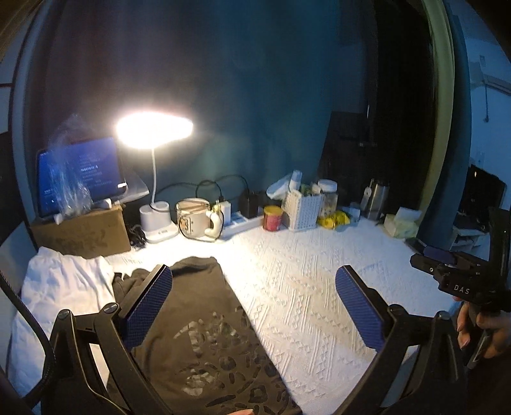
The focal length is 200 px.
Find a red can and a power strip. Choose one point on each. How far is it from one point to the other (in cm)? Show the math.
Red can: at (272, 217), depth ≈ 56.8 cm
Power strip: at (242, 222), depth ≈ 57.6 cm
Gap across the image ≈ 8.7 cm
Depth gap = 57.6 − 56.8 = 0.8 cm
Total distance = √(gap across the image² + depth gap²) = √(8.7² + 0.8²) = 8.7 cm
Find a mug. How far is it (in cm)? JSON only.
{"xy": [194, 220], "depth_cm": 49.9}
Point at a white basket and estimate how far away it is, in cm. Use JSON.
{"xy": [303, 207], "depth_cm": 56.3}
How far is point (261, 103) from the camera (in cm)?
45.0
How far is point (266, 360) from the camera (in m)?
0.23
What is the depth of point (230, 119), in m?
0.46
